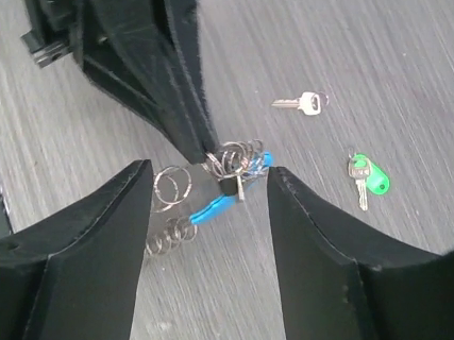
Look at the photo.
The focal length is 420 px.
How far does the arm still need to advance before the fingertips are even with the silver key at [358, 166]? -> 15.8 cm.
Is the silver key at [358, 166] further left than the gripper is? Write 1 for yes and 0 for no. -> 0
